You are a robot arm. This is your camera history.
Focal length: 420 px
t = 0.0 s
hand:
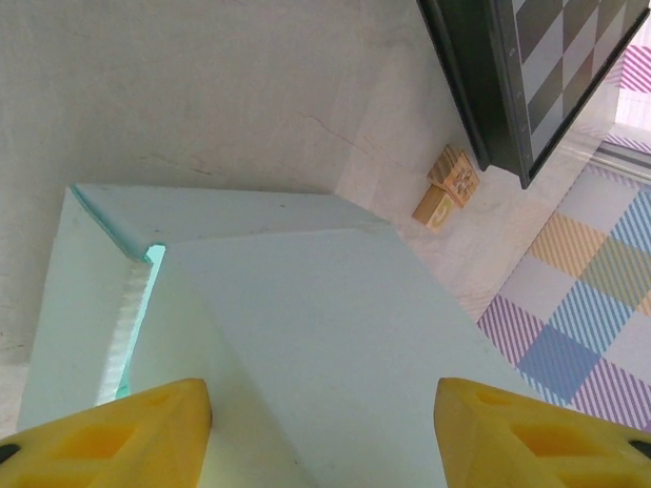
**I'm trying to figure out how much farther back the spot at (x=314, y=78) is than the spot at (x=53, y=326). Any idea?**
Roughly 2.0 inches farther from the camera.

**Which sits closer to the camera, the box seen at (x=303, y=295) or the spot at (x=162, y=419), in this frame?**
The spot at (x=162, y=419) is closer.

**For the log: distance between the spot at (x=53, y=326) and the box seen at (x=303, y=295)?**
Just about 3.5 inches.

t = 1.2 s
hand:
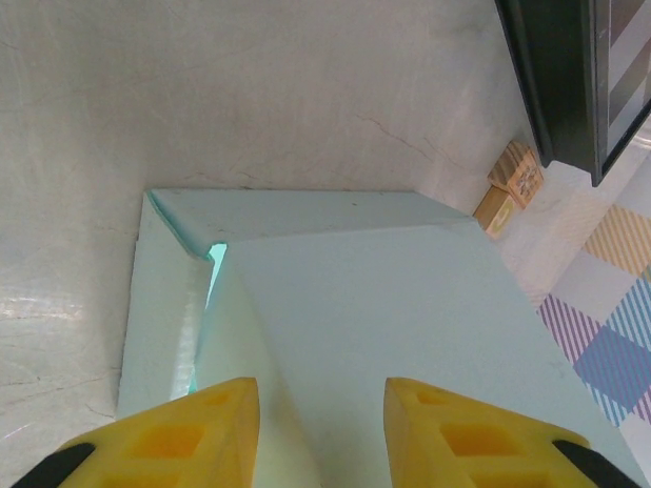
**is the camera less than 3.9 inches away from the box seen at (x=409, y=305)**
nope

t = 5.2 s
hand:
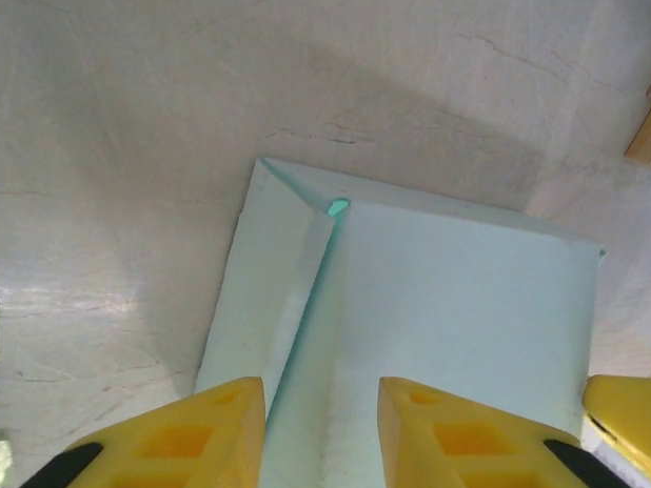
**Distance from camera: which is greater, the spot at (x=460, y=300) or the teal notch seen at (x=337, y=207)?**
The spot at (x=460, y=300) is farther.

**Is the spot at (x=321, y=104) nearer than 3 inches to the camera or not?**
nope

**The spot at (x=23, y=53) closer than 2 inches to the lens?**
nope

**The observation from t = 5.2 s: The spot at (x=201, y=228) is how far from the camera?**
I'd estimate 4.9 inches.

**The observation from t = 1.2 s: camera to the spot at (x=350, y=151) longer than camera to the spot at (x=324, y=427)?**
yep

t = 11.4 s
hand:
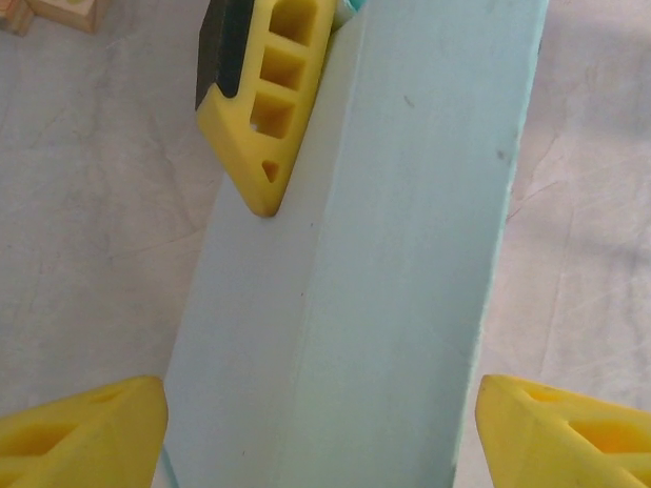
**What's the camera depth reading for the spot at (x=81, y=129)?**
Estimated at 8.0 inches.

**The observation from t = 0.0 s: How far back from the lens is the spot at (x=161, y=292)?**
It's about 4.6 inches away.

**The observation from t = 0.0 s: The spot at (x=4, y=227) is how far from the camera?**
About 5.2 inches.

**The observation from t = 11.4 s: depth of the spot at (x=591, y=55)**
Estimated at 10.8 inches.

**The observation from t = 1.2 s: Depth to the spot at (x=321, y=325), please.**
Approximately 4.3 inches.

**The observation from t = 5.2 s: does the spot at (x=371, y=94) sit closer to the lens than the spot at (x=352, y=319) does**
nope

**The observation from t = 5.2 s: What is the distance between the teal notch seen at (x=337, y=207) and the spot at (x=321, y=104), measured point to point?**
1.8 inches or so.

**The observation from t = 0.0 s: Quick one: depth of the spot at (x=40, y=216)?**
That's 5.4 inches.

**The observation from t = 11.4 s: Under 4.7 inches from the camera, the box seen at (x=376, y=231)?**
yep

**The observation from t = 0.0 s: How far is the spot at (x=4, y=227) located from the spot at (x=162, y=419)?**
Somewhere around 4.2 inches.

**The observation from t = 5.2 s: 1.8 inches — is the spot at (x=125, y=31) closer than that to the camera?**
nope

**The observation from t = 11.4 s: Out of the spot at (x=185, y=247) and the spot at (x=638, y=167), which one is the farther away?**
The more distant is the spot at (x=638, y=167).

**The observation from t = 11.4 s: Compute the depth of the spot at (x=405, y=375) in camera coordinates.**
Roughly 2.7 inches.

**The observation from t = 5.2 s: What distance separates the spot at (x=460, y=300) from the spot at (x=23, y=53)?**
I get 4.8 inches.

